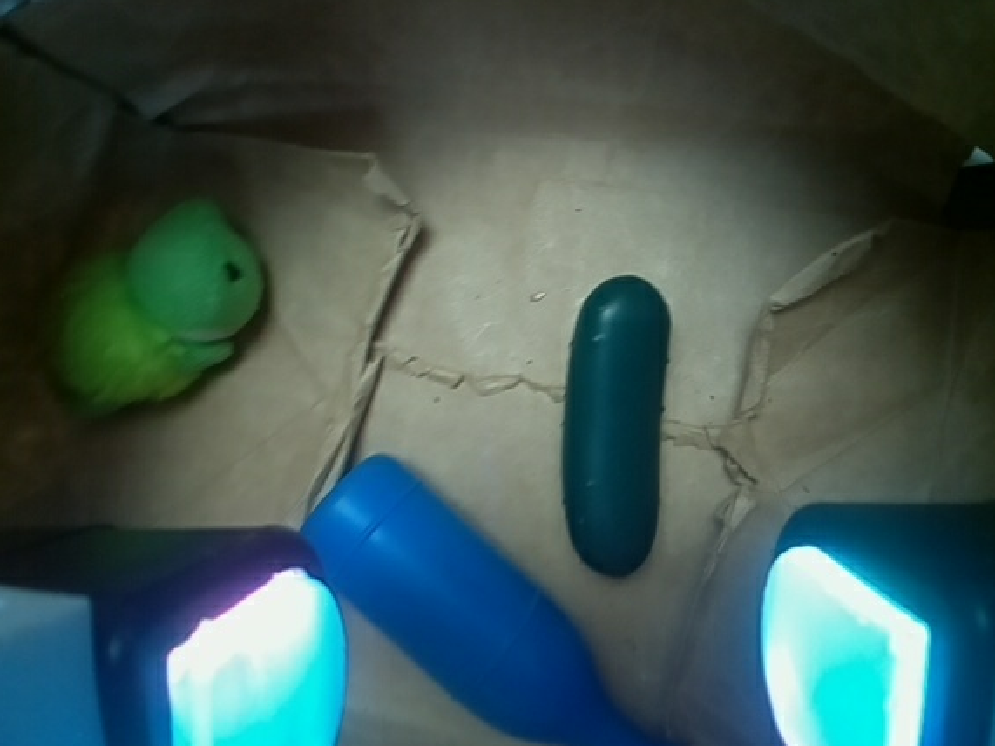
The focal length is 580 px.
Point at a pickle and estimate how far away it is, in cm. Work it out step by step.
Location: (615, 424)
Edge pixels: (604, 573), (622, 276)
Size in pixels = √((622 - 604)² + (573 - 276)²) = 298 px
Actual size ≈ 7.2 cm
Depth = focal length × actual size / size in pixels = 580 × 7.2 / 298 = 14.0 cm
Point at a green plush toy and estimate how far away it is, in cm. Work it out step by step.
Location: (154, 312)
Edge pixels: (58, 374), (253, 253)
Size in pixels = √((253 - 58)² + (374 - 253)²) = 229 px
Actual size ≈ 6.1 cm
Depth = focal length × actual size / size in pixels = 580 × 6.1 / 229 = 15.4 cm
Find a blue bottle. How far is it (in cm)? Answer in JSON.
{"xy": [459, 631], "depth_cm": 13.0}
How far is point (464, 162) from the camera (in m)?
0.165
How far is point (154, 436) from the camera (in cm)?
17.0
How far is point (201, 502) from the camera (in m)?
0.167
